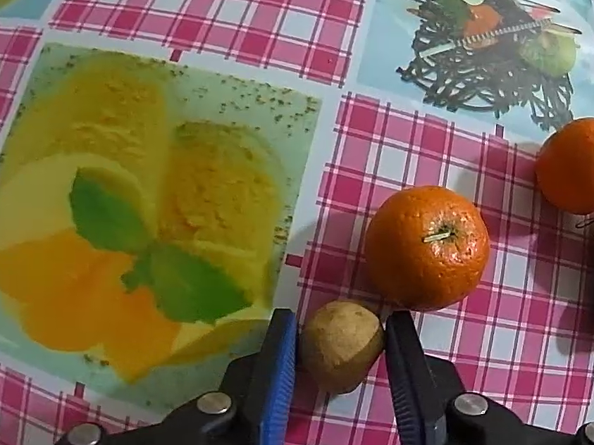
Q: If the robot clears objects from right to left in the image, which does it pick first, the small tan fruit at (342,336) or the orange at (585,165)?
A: the orange
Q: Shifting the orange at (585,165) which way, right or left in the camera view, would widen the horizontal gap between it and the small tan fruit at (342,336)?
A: right
